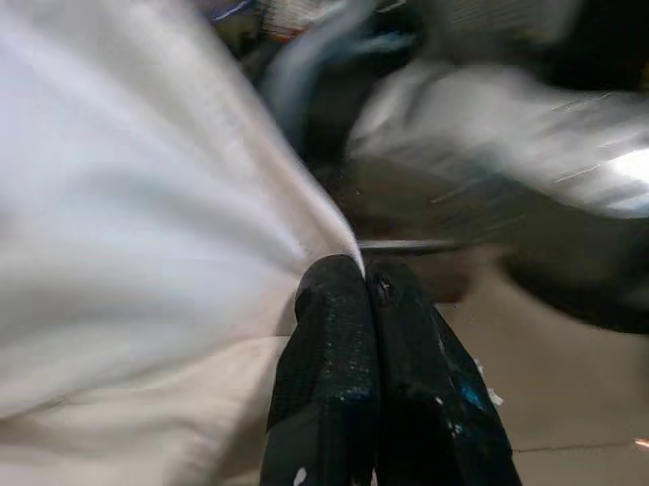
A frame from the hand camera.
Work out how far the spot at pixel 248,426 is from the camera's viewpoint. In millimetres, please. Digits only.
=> 83
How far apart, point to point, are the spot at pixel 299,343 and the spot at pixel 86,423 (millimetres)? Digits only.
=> 53
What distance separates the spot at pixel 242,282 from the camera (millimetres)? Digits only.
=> 94
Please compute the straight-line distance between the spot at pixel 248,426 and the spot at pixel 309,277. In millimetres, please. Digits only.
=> 32
